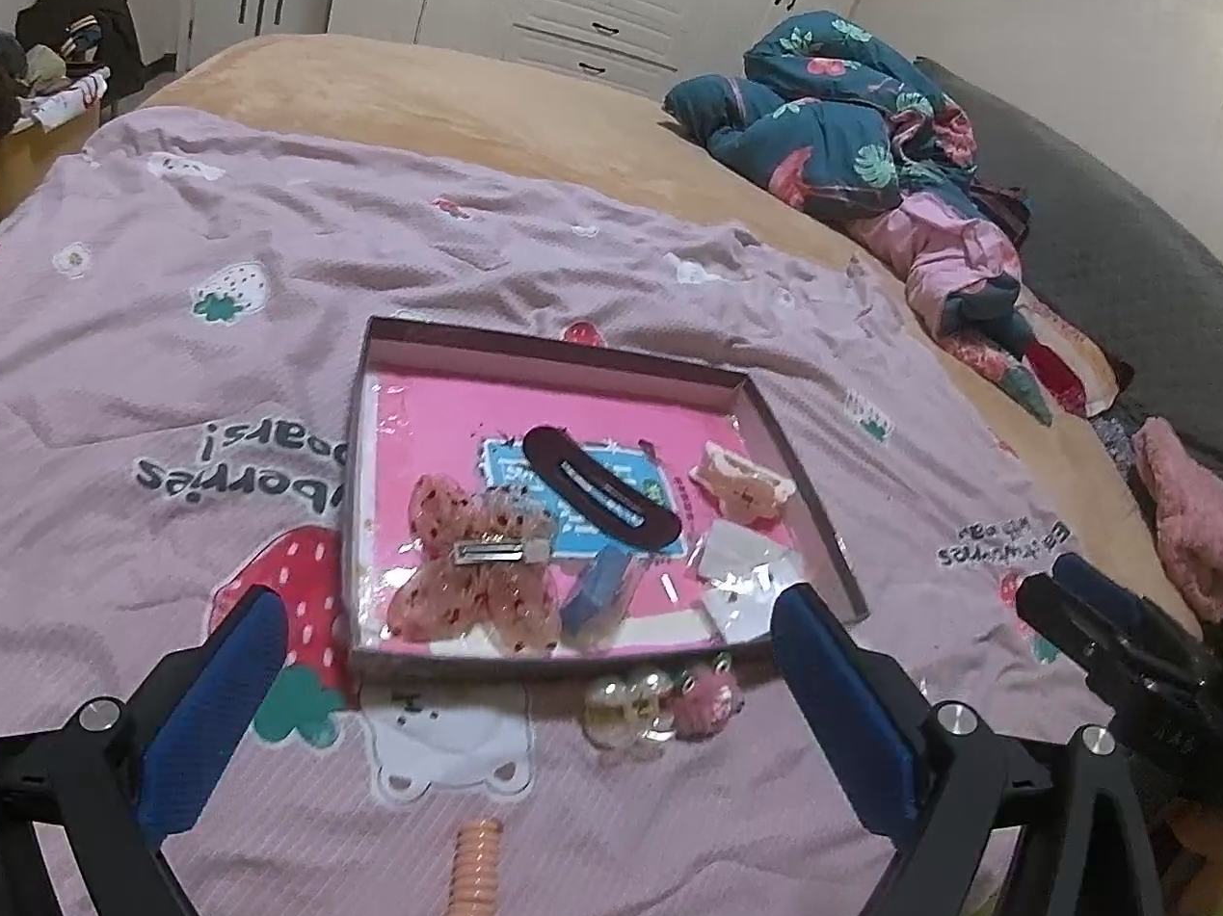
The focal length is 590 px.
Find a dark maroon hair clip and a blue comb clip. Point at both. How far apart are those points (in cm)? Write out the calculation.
Dark maroon hair clip: at (600, 492), depth ≈ 35.1 cm
Blue comb clip: at (598, 593), depth ≈ 28.2 cm
Gap across the image ≈ 4.4 cm
Depth gap = 35.1 - 28.2 = 6.9 cm
Straight-line distance = sqrt(gap across the image^2 + depth gap^2) = sqrt(4.4^2 + 6.9^2) = 8.2 cm
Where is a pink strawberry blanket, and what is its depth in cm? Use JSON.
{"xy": [92, 415], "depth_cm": 28.4}
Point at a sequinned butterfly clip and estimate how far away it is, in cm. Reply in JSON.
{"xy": [472, 569], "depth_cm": 28.3}
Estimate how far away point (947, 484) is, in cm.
49.4
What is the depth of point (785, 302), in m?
0.694
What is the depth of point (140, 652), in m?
0.214
